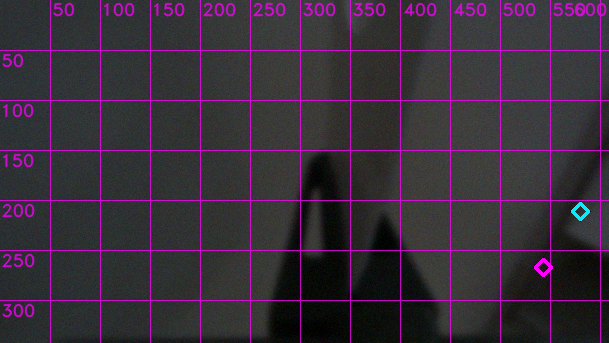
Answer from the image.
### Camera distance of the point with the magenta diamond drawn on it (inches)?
About 32.3 inches

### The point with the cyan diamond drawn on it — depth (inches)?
About 30.2 inches

